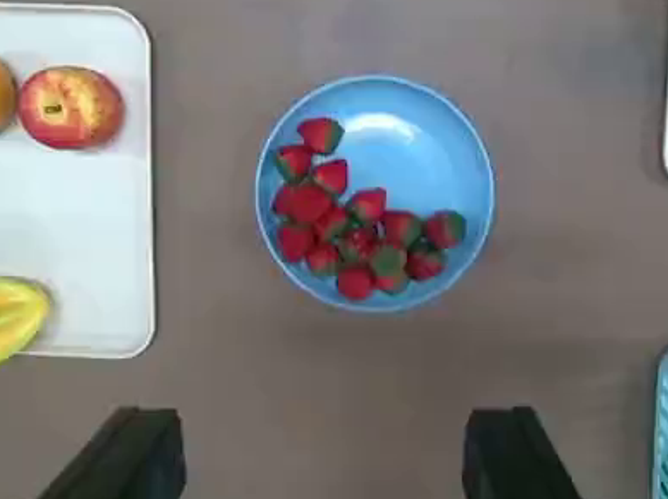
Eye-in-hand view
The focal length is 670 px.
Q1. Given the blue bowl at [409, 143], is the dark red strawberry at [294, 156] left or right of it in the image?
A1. Left

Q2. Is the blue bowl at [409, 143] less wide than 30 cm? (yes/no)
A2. Yes

